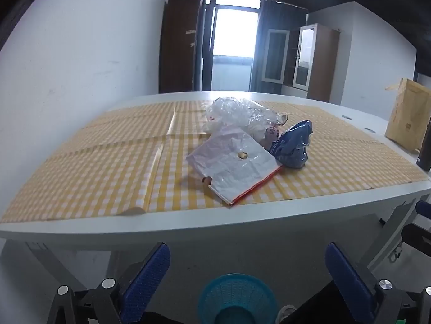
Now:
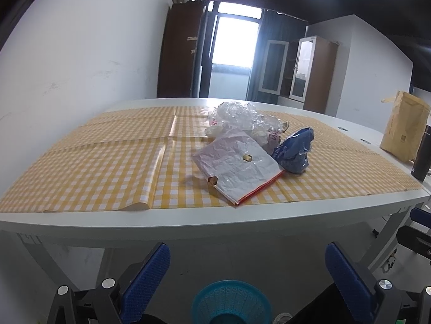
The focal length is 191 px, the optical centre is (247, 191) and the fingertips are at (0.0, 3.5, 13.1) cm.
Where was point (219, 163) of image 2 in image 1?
[214, 163]
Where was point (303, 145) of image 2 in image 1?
[301, 139]
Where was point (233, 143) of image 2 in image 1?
[228, 140]
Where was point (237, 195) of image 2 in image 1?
[231, 195]
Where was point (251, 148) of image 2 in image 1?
[247, 144]
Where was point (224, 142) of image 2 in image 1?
[218, 141]
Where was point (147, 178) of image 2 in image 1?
[143, 180]
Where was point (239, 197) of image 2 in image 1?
[233, 197]
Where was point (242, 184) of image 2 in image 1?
[237, 183]
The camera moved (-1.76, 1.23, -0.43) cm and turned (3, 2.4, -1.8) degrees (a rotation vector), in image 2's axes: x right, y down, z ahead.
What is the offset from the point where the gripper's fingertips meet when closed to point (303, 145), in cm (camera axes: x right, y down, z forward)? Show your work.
Same point in image 1: (301, 139)
Lens distortion: small
Without the rotation = (301, 139) rotated by (-3, -2.4, 1.8) degrees = (293, 152)
Shift in x = 293 - 303 = -10 px
Pixels from centre = 293 - 247 = 46 px
Depth = (focal length × move right - pixels from centre × move ahead) / shift = (191 × (-1.76) - 46 × (-0.43)) / (-10) = (-336.16 - (-19.78)) / (-10) = -316.38 / (-10) = 31.6 cm
Right of the camera ≈ 9.8 cm
Down from the camera ≈ -8.1 cm
Offset = (right, down, depth) - fingertips = (9.8, -8.1, 31.6) - (0.0, 3.5, 13.1) = (9.8, -11.6, 18.5) cm
Would the fingertips close on that exact spot? no
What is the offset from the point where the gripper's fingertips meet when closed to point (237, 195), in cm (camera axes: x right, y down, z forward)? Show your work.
Same point in image 1: (231, 195)
Lens distortion: small
Without the rotation = (231, 195) rotated by (-3, -2.4, 1.8) degrees = (223, 204)
Shift in x = 223 - 237 = -14 px
Pixels from centre = 223 - 247 = -24 px
Depth = (focal length × move right - pixels from centre × move ahead) / shift = (191 × (-1.76) - (-24) × (-0.43)) / (-14) = (-336.16 - 10.32) / (-14) = -346.48 / (-14) = 24.7 cm
Right of the camera ≈ -1.4 cm
Down from the camera ≈ 0.4 cm
Offset = (right, down, depth) - fingertips = (-1.4, 0.4, 24.7) - (0.0, 3.5, 13.1) = (-1.4, -3.1, 11.6) cm
Would the fingertips close on that exact spot? no
